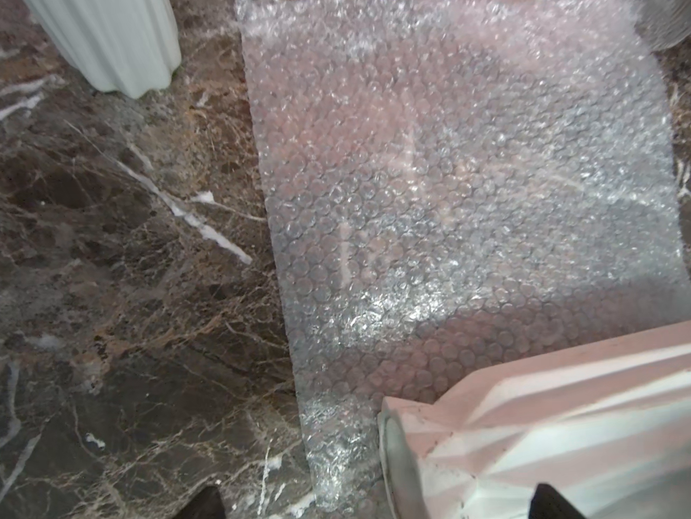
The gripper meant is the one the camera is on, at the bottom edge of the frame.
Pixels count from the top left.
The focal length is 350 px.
* **TCP delta to the white fluted vase located at [112, 35]:** Left by 12 centimetres, up by 12 centimetres and forward by 13 centimetres.
* **the bubble wrap located at [463, 129] depth along approach from the gripper tips:** 20 centimetres.
* **the bubble wrap located at [463, 129] vertical misalignment, end effector frame:** Up by 8 centimetres.
